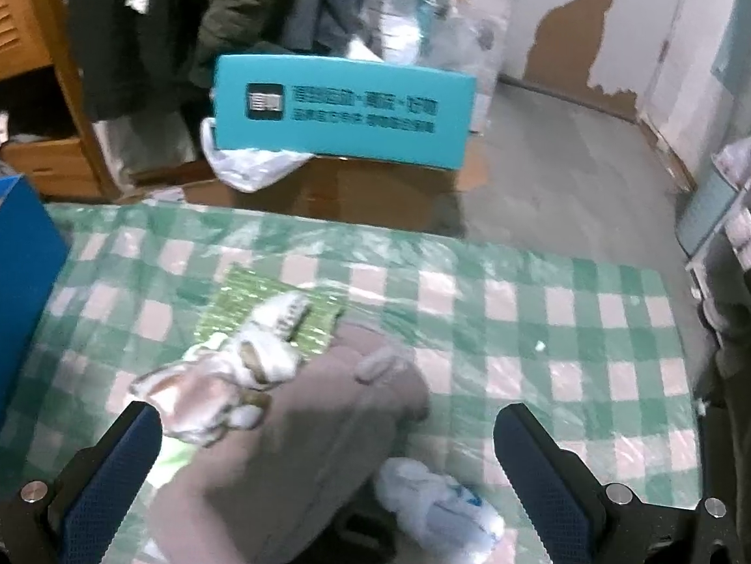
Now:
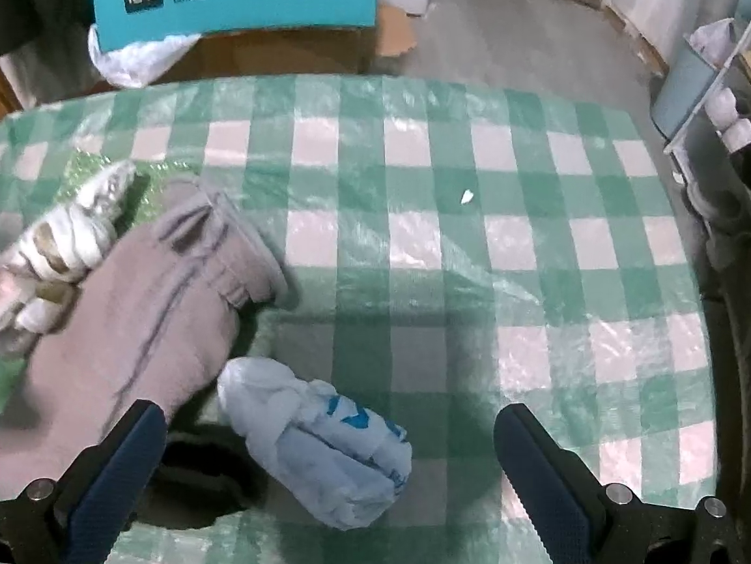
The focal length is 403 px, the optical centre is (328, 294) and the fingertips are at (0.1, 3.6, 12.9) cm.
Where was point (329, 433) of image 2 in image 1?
[460, 510]
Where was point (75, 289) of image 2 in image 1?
[272, 398]
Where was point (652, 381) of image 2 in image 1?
[655, 478]
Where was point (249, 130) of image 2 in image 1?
[385, 276]
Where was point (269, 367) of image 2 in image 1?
[415, 465]
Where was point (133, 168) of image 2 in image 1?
[307, 301]
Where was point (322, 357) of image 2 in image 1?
[439, 458]
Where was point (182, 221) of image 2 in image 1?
[377, 365]
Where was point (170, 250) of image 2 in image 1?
[362, 382]
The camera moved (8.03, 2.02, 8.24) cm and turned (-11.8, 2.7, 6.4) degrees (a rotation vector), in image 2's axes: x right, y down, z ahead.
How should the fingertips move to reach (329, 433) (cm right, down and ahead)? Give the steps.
In image 1: (460, 510)
Lens distortion: too large to triangulate
Estimated depth ≈ 15.2 cm
Right of the camera ≈ 0.0 cm
Down from the camera ≈ 5.5 cm
Offset = (right, down, depth) − fingertips = (0.0, 5.5, 15.2) − (0.1, 3.6, 12.9) = (-0.1, 1.9, 2.3) cm
Is that point where the fingertips would close? no
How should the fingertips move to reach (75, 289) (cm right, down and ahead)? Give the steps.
In image 1: (272, 398)
Lens distortion: too large to triangulate
Estimated depth ≈ 16.8 cm
Right of the camera ≈ -12.3 cm
Down from the camera ≈ -0.2 cm
Offset = (right, down, depth) − fingertips = (-12.3, -0.2, 16.8) − (0.1, 3.6, 12.9) = (-12.4, -3.8, 3.9) cm
Is that point where the fingertips would close? no
